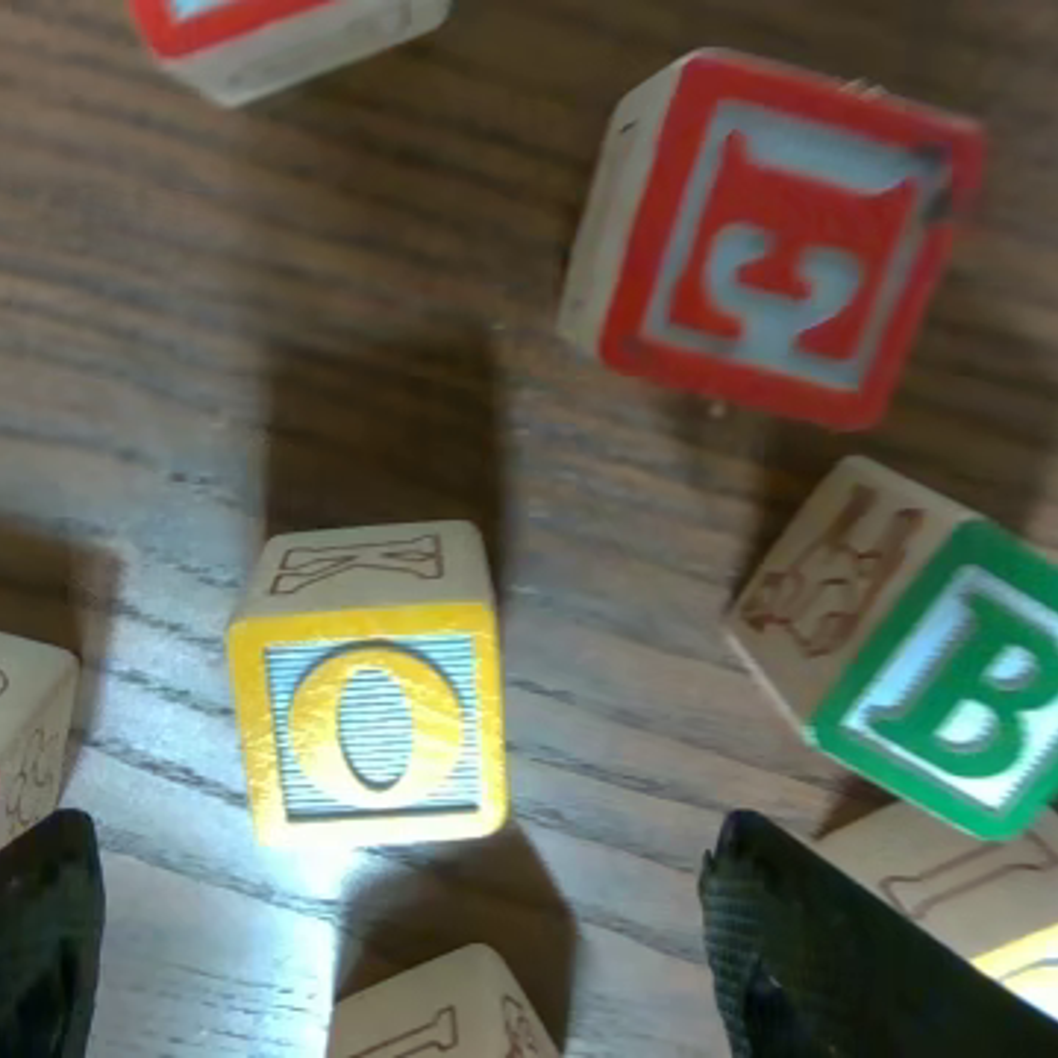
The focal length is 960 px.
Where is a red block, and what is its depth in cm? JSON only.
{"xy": [771, 236], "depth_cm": 8.9}
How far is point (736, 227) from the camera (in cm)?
8.9
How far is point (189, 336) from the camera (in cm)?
12.3
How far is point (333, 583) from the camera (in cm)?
10.9
